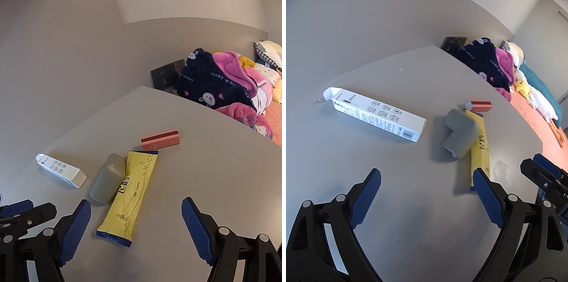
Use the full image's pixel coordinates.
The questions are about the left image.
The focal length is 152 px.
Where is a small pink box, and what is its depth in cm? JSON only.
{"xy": [160, 143], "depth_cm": 24.8}
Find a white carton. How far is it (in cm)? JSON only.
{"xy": [60, 170], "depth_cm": 25.0}
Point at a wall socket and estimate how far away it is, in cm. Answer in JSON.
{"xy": [164, 77], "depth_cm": 46.2}
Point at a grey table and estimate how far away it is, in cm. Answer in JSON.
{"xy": [221, 173], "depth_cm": 19.8}
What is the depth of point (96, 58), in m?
0.317
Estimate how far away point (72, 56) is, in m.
0.279
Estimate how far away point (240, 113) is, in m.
0.297
